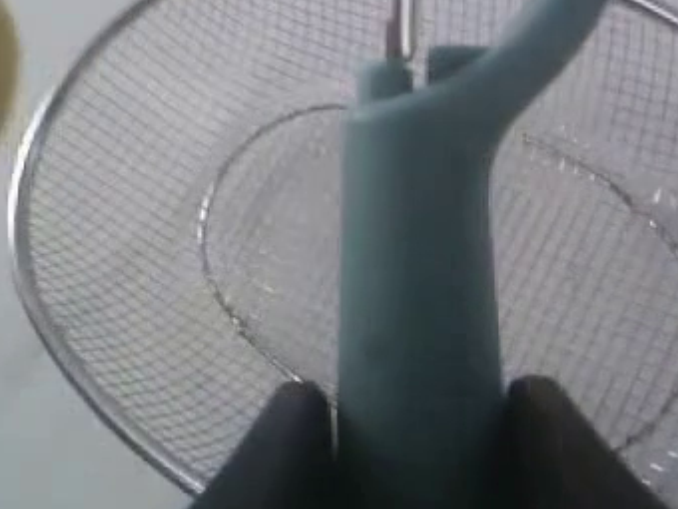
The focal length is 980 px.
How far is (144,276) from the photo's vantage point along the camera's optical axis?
0.41 meters

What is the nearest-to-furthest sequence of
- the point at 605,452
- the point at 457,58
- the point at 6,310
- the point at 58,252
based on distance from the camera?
the point at 605,452 → the point at 457,58 → the point at 58,252 → the point at 6,310

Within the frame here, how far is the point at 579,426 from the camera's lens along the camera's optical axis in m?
0.10

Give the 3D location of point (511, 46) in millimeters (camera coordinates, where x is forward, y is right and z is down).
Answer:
(115, 21, -25)

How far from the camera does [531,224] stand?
0.37 metres

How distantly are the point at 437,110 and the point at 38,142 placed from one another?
0.32 metres

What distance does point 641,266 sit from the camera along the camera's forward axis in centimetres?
34.7

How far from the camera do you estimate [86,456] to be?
1.324ft

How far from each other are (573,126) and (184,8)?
0.556 ft

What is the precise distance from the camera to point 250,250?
409mm

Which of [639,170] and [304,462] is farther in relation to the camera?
[639,170]

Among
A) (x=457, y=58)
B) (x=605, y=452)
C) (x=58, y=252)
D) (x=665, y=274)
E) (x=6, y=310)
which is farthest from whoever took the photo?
(x=6, y=310)

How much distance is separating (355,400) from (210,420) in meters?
0.26

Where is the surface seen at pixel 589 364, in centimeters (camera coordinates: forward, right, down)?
(34.0, 8.7, 3.8)

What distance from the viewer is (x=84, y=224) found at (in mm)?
408

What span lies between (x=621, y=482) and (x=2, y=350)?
38.9 cm

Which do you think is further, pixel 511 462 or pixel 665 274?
pixel 665 274

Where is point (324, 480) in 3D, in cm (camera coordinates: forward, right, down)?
(10.9, -0.2, 2.4)

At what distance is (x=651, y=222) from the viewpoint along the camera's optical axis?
0.35 m

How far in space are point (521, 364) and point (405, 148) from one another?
0.827ft

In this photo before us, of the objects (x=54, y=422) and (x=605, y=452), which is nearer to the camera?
(x=605, y=452)

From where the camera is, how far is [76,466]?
403mm

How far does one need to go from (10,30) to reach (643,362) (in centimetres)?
23.5
